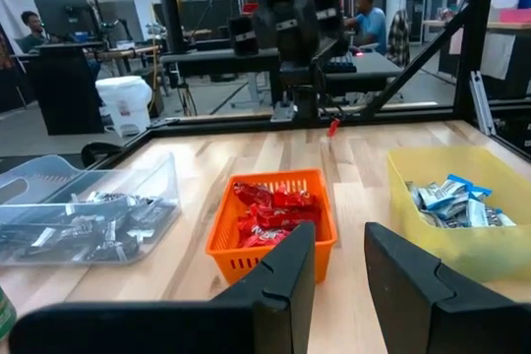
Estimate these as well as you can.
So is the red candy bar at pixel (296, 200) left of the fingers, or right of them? left
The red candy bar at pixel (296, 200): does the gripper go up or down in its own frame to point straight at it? down
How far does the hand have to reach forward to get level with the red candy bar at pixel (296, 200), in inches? 8 inches
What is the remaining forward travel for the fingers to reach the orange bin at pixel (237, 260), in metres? 0.13 metres
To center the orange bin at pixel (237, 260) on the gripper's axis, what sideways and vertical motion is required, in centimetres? left: 7 centimetres; down: 10 centimetres
